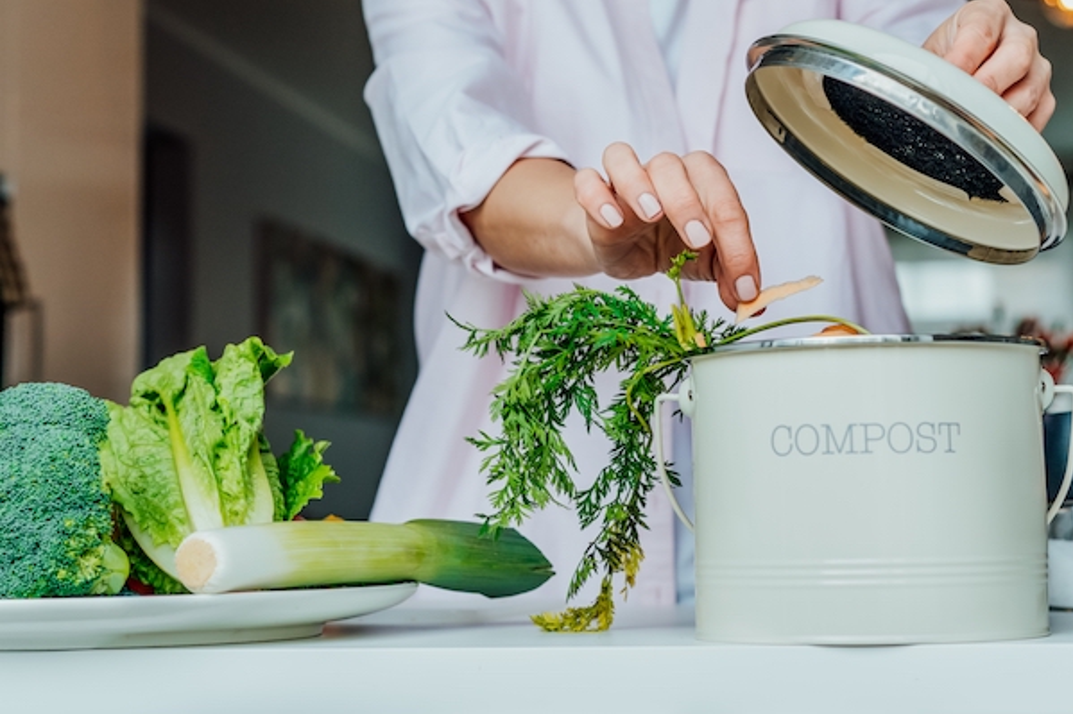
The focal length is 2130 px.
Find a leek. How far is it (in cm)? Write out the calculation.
Position in the image: (360, 555)
Endpoints: (174, 559), (547, 559)
Span in the image = 547 - 174 = 373 px
Real span: about 19.4 cm
Depth = focal length * real span / span in the image = 2130 * 19.4 / 373 = 110.8 cm
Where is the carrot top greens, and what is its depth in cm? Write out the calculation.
Position in the image: (568, 387)
Endpoints: (540, 623), (622, 287)
Span in the image = sqrt((622 - 540)^2 + (623 - 287)^2) = 346 px
Real span: about 18.3 cm
Depth = focal length * real span / span in the image = 2130 * 18.3 / 346 = 112.7 cm
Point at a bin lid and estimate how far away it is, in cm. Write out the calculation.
Position in the image: (910, 138)
Endpoints: (753, 45), (1064, 231)
Span in the image = sqrt((1064 - 753)^2 + (231 - 45)^2) = 362 px
Real span: about 19.2 cm
Depth = focal length * real span / span in the image = 2130 * 19.2 / 362 = 113.0 cm
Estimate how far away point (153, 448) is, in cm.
112.0
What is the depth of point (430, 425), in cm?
165.6
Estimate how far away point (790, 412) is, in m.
1.017
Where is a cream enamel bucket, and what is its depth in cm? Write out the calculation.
Position in the image: (869, 487)
Endpoints: (669, 491), (1066, 487)
Span in the image = sqrt((1066 - 669)^2 + (491 - 487)^2) = 397 px
Real span: about 19.0 cm
Depth = focal length * real span / span in the image = 2130 * 19.0 / 397 = 101.9 cm
